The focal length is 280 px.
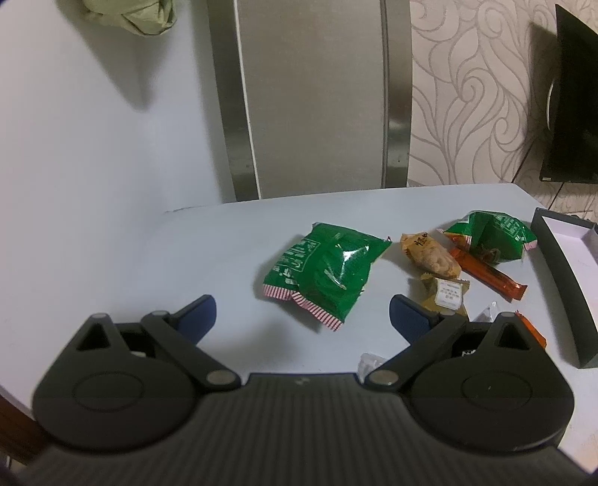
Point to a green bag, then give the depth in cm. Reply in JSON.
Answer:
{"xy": [325, 273], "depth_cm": 27.5}

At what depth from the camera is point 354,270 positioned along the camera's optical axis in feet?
0.931

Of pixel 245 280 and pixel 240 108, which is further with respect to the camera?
pixel 240 108

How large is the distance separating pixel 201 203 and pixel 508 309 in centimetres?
65.9

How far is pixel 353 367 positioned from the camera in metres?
0.229

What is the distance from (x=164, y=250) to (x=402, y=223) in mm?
379

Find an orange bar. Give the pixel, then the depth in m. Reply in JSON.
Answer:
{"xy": [485, 274], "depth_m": 0.294}

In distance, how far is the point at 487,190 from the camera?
0.508 meters

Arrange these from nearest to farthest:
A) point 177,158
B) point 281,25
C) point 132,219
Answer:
point 281,25
point 132,219
point 177,158

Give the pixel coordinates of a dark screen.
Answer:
[575,97]

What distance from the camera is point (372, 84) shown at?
18.82 inches

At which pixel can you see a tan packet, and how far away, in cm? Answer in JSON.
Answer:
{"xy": [429, 256], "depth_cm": 30.2}

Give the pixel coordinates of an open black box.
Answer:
(564,273)

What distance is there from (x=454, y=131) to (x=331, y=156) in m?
0.327

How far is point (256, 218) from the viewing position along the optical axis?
0.459 metres

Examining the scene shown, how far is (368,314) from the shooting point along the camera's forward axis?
281mm

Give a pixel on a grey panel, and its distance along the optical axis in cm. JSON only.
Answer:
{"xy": [313, 100], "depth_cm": 49.7}

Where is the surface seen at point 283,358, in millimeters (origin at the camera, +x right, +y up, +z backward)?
(-18, -120, -242)

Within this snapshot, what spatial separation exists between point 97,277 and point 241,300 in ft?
0.841

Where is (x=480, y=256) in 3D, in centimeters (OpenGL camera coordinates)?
(23.9, -3.4, -31.8)

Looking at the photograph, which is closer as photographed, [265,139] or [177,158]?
[265,139]

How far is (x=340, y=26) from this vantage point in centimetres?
41.3

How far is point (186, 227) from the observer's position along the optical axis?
0.452 meters
